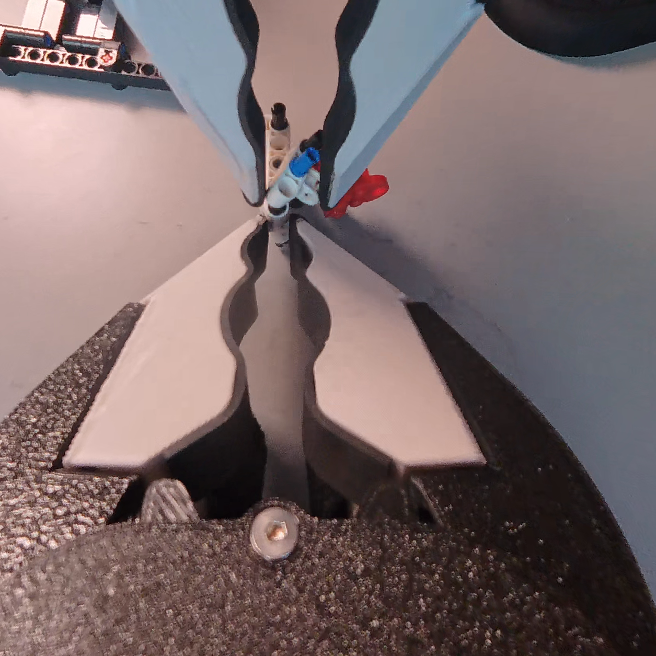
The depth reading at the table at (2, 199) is fifteen centimetres.
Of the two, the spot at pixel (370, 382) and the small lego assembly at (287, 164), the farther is the small lego assembly at (287, 164).
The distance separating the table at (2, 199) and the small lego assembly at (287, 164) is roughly twelve centimetres.
